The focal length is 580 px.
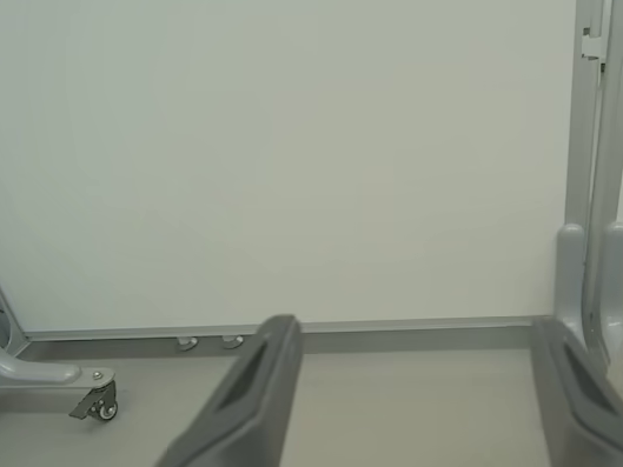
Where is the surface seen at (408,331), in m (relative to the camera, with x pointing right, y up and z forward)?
(0.164, -0.165, 0.952)

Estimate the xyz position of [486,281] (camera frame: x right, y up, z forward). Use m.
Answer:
(0.274, -0.075, 0.869)

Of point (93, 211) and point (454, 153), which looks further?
point (93, 211)

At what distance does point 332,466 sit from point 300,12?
1.979ft

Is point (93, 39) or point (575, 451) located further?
point (93, 39)

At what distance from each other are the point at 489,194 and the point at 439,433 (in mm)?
352

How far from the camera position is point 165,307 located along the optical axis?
3.328 feet

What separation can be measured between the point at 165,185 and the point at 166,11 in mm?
244

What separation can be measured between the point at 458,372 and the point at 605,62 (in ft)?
1.649

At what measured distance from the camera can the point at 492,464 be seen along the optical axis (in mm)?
721

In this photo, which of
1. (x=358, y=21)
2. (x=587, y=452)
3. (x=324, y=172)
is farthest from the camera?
(x=324, y=172)

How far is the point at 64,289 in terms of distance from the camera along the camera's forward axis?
104.0cm

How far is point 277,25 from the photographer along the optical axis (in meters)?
0.774

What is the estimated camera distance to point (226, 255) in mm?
944

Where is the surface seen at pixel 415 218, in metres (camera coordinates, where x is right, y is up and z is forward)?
(0.155, 0.023, 0.848)

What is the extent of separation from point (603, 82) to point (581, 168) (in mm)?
116

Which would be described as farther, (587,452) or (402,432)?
(402,432)

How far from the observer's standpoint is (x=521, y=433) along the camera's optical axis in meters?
0.759

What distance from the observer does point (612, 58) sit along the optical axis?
697mm

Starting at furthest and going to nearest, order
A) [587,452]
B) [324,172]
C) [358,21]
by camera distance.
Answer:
1. [324,172]
2. [358,21]
3. [587,452]

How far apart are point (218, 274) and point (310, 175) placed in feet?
0.778

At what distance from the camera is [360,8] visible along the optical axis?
2.438 ft

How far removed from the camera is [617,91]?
710mm
